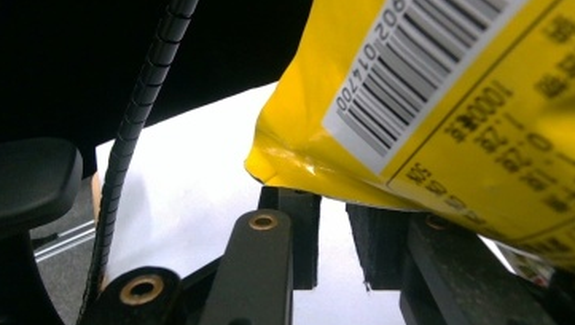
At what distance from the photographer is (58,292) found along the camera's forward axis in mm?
1063

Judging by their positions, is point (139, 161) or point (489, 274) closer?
point (489, 274)

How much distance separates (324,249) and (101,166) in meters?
0.24

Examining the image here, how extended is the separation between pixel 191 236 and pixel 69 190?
3.58 inches

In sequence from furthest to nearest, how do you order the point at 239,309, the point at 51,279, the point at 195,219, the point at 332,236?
the point at 51,279, the point at 195,219, the point at 332,236, the point at 239,309

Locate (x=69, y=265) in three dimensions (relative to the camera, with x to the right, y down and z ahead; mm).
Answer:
(-680, 320, 1120)

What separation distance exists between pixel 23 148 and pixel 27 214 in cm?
6.8

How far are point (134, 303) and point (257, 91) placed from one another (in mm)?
355

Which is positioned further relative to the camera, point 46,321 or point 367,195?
point 46,321

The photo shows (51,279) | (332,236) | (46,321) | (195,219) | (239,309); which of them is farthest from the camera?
(51,279)

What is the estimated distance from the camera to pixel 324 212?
0.26 m

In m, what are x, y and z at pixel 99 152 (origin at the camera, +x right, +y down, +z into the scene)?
(-0.194, -0.011, 0.366)

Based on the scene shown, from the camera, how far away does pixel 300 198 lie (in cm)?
8.2

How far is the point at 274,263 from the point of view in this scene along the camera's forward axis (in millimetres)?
62

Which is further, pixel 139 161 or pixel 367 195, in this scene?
pixel 139 161

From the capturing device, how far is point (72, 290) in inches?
41.67

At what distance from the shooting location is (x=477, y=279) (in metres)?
0.06

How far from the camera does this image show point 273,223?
0.07m

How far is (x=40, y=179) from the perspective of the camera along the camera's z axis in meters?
0.25

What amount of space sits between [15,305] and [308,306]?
0.26 meters

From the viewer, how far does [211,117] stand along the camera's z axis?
375 mm

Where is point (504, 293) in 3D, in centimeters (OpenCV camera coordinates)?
(3.4, 2.1, 5.3)

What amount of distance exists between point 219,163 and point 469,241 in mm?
275
